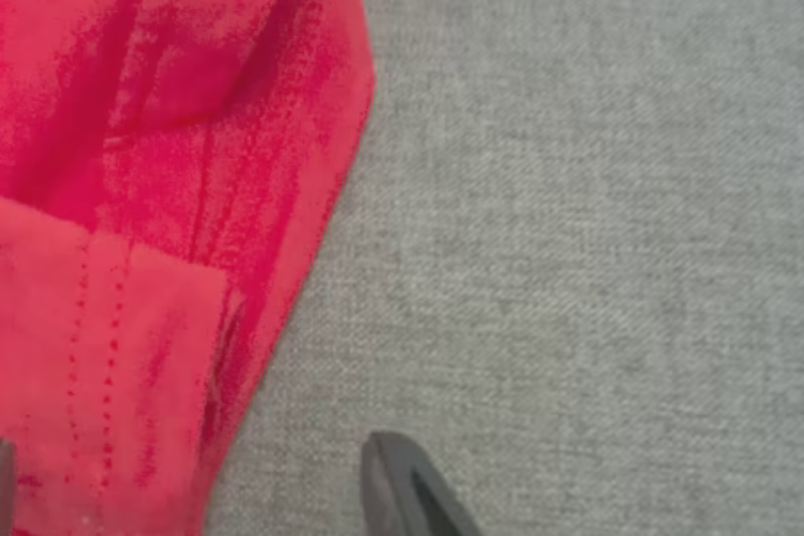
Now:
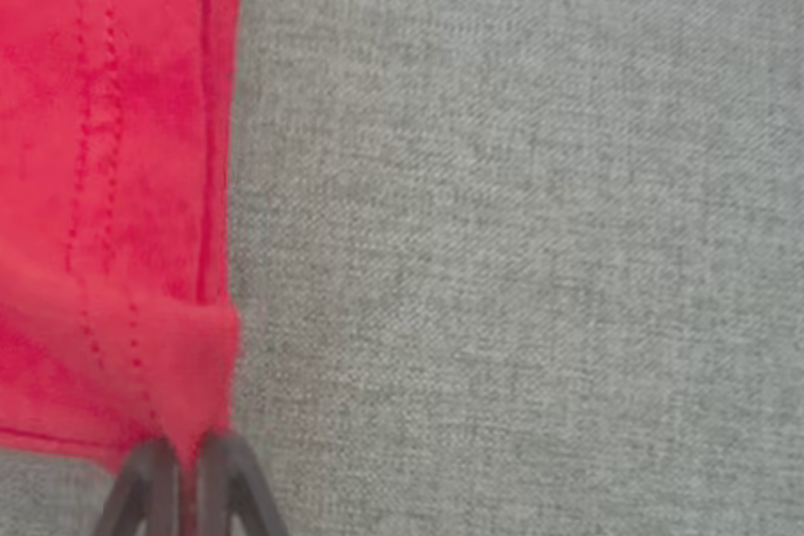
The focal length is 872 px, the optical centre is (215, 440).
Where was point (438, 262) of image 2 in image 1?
out of view
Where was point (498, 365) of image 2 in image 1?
out of view
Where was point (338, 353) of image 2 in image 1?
out of view
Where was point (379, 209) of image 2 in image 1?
out of view
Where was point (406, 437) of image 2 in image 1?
out of view
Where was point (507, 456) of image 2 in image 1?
out of view
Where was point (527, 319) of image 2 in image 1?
out of view
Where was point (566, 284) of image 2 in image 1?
out of view
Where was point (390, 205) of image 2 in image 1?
out of view
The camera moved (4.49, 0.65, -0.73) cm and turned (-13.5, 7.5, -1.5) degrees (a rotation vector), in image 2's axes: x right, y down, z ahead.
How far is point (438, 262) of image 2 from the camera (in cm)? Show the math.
In image 1: out of view, so can't triangulate
Estimated depth: about 13.1 cm
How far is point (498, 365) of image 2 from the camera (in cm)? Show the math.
In image 1: out of view, so can't triangulate
Estimated depth: about 13.0 cm
